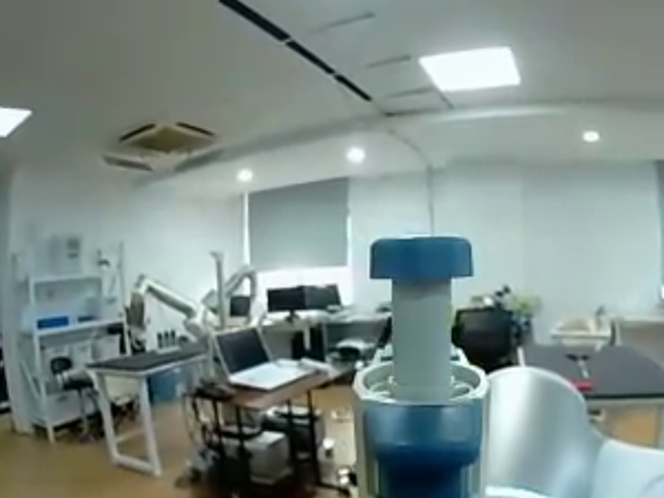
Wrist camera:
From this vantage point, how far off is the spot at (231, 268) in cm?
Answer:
About 660 centimeters.
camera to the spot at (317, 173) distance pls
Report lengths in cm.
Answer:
Somewhere near 576 centimeters.
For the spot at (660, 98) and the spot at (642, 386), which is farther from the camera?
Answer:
The spot at (660, 98) is the farther one.
